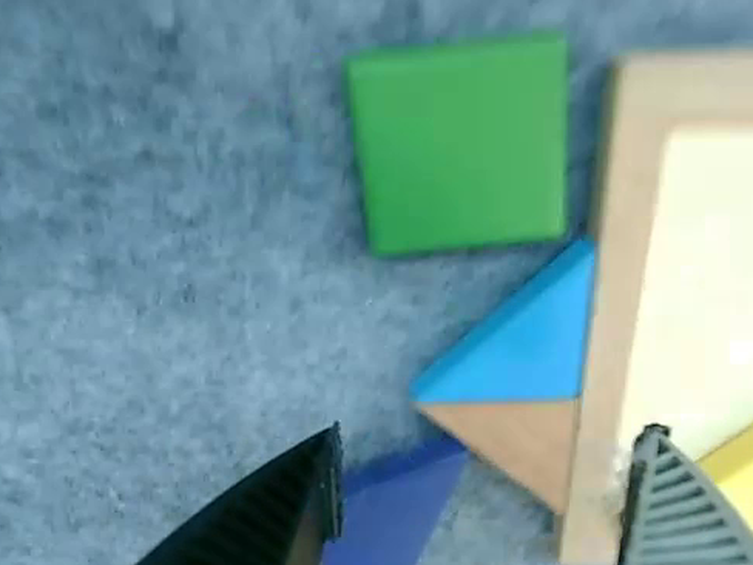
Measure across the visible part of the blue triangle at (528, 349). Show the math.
Real span: about 2.4 cm
Edge pixels: (495, 311), (570, 397)
Apparent span = sqrt((570 - 495)^2 + (397 - 311)^2) = 114 px
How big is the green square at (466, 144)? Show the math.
Real span: about 3.4 cm
Edge pixels: (356, 155), (564, 135)
Apparent span = sqrt((564 - 356)^2 + (155 - 135)^2) = 209 px
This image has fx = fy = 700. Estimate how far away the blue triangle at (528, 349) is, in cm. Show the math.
Distance from the camera = focal length * real span / apparent span = 700 * 2.4 / 114 = 14.7 cm
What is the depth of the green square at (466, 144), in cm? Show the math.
Distance from the camera = focal length * real span / apparent span = 700 * 3.4 / 209 = 11.4 cm
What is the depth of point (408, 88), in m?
0.109
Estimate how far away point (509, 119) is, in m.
0.112
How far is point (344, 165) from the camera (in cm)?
12.5
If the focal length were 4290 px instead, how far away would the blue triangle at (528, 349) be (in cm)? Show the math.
Distance from the camera = focal length * real span / apparent span = 4290 * 2.4 / 114 = 90.3 cm
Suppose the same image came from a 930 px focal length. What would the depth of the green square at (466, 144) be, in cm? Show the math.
Distance from the camera = focal length * real span / apparent span = 930 * 3.4 / 209 = 15.1 cm
